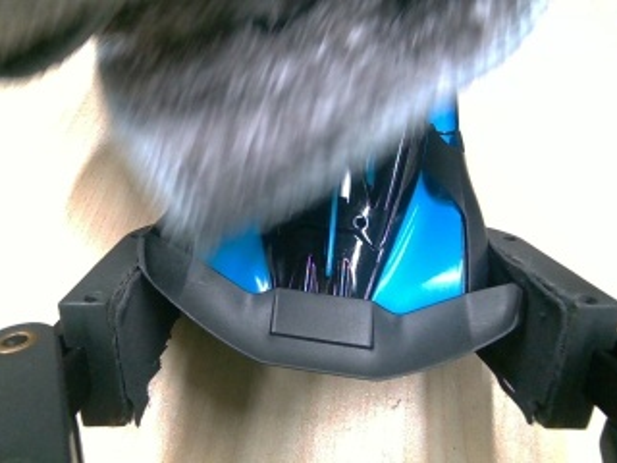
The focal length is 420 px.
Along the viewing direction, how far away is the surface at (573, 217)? I'd estimate 4.9 inches.
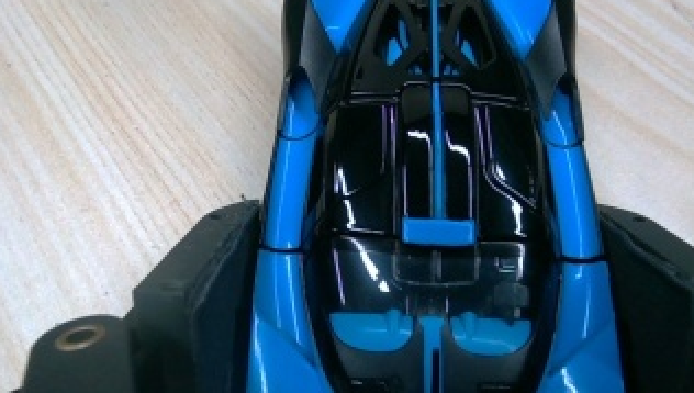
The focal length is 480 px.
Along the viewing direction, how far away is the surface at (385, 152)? I'd estimate 3.1 inches.
